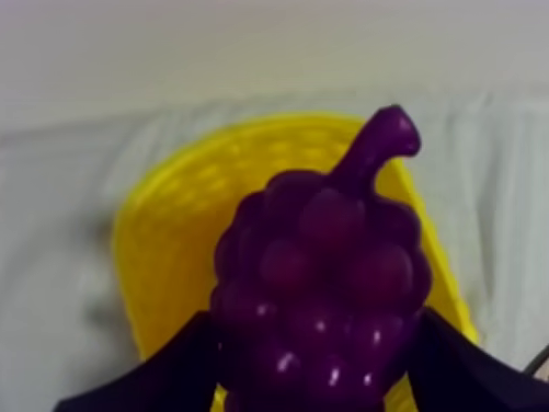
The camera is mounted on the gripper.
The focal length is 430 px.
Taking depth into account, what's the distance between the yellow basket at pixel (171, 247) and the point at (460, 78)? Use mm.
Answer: Roughly 306 mm
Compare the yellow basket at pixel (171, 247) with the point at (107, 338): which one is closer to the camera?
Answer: The yellow basket at pixel (171, 247)
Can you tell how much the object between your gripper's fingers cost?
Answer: No, I can't tell its price from a photo.
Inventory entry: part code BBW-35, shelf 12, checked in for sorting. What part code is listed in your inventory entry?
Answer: The part code listed is BBW-35.
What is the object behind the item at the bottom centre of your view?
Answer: A yellow basket.
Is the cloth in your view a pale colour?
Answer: Yes, it's pale.
